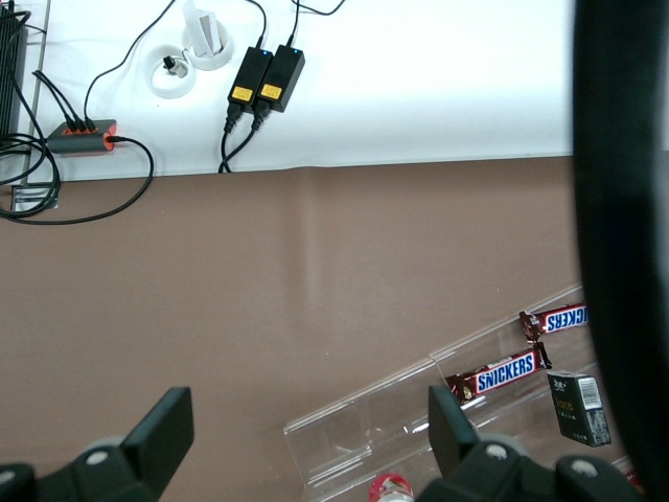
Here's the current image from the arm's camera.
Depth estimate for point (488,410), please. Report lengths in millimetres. 537 mm.
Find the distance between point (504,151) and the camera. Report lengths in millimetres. 666 mm.
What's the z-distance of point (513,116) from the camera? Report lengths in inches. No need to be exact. 26 in.
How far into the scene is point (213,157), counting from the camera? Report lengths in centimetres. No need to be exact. 65 cm.
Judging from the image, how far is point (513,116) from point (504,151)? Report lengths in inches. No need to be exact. 2 in.
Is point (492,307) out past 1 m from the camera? Nope.
